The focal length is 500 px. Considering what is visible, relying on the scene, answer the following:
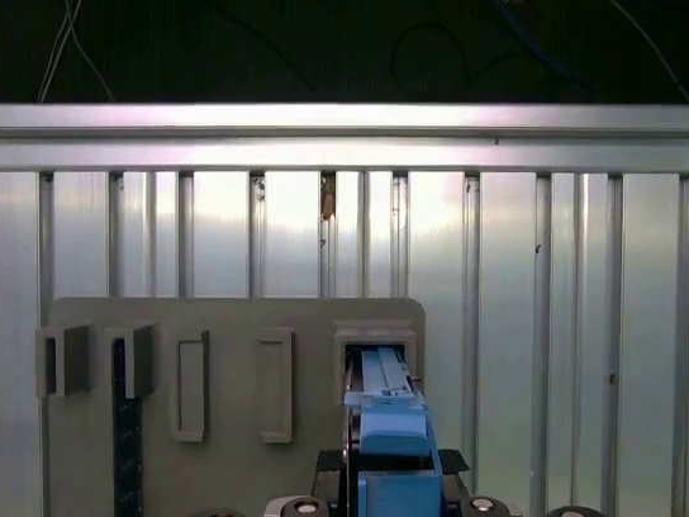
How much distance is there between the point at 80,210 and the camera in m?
0.285

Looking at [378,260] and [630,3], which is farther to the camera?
[630,3]

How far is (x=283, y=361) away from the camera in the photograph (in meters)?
0.263

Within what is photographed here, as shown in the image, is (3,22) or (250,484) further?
(3,22)

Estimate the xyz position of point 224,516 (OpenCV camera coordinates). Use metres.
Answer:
(-0.026, 0.056, 0.107)

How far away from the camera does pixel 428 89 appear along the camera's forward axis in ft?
3.654

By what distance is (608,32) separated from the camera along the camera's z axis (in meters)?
1.094

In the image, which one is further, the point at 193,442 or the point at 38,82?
the point at 38,82

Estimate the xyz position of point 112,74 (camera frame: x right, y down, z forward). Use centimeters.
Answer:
(-52.1, -41.3, 114.6)

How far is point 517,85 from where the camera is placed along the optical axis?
1104 mm

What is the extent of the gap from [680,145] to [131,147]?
1.001ft

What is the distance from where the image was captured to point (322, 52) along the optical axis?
3.694 feet

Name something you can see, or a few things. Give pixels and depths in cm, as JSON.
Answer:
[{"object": "disk", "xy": [390, 446], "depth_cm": 12.6}, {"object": "grey holder plate", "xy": [232, 477], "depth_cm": 27.0}]

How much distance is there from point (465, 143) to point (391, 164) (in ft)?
0.139

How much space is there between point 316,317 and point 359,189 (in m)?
0.074

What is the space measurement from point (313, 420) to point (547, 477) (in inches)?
5.33

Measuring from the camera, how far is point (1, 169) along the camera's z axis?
0.289 m

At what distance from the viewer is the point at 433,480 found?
12.0cm
